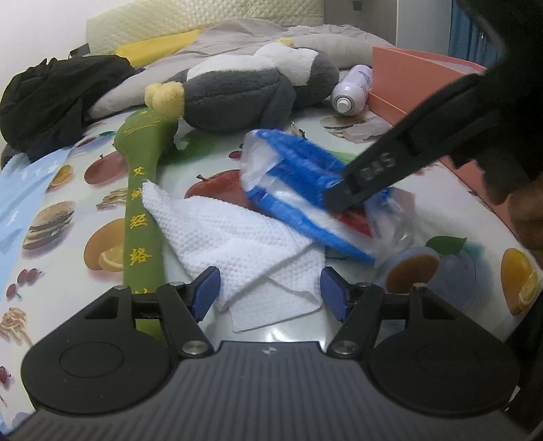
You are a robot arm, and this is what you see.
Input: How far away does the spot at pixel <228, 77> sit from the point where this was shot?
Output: approx. 27.9 cm
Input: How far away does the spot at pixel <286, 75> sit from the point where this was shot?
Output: approx. 34.2 cm
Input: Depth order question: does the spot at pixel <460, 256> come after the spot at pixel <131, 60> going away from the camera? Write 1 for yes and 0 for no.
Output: 0
